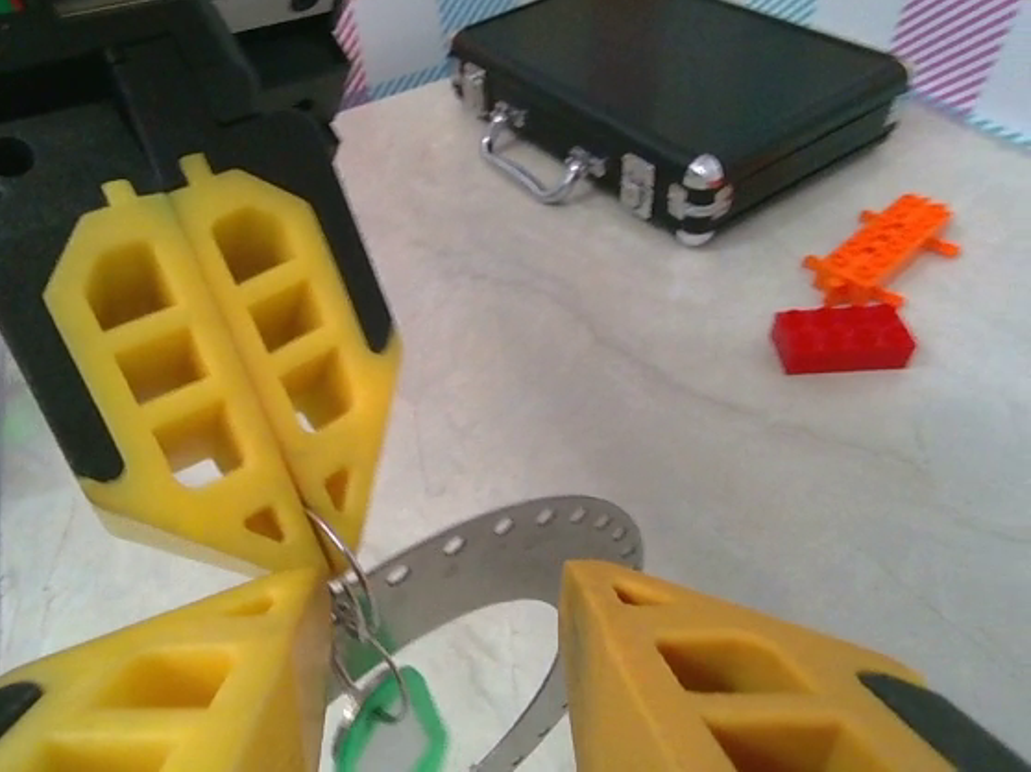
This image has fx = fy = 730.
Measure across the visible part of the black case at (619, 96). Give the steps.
Actual size ≈ 31.0 cm
Endpoints: (450, 42), (830, 164)
Size in pixels = sqrt((830 - 450)^2 + (164 - 42)^2) = 399 px
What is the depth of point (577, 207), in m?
0.530
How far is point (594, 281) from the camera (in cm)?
47.0
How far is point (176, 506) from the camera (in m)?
0.097
